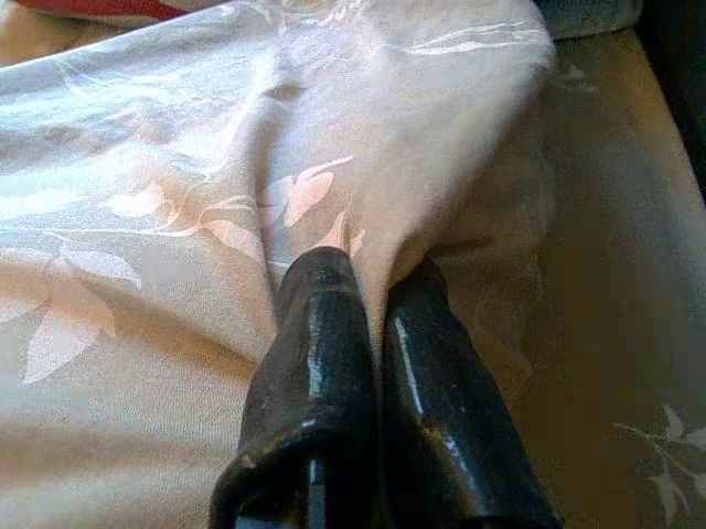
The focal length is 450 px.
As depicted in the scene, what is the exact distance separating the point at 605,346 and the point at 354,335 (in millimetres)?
345

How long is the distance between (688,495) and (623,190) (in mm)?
257

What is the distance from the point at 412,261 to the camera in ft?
0.25

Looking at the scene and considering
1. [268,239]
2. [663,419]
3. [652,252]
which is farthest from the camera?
[652,252]

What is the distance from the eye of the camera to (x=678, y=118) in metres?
0.44

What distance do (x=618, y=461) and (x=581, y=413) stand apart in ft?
0.12

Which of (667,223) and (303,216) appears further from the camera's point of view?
(667,223)

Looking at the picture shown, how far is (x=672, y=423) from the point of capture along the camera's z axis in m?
0.31

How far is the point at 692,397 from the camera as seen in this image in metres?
0.32

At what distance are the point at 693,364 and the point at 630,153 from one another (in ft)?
0.70

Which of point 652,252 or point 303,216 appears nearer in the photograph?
point 303,216

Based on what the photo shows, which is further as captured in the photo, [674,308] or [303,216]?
[674,308]

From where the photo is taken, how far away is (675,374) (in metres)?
0.33

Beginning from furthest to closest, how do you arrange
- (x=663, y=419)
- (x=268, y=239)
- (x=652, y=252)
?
(x=652, y=252) > (x=663, y=419) > (x=268, y=239)

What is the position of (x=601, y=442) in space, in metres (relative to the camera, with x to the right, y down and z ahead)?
(0.177, 0.127, 0.305)

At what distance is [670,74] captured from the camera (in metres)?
0.47

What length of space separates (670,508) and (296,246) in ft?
1.07

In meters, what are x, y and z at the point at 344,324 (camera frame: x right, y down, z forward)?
(0.000, 0.009, 0.064)

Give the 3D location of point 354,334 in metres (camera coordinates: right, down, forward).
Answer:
(0.001, 0.010, 0.063)

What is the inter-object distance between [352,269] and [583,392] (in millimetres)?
313

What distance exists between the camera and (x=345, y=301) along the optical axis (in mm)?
68

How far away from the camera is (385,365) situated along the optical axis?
0.207 ft

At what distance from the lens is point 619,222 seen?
398mm
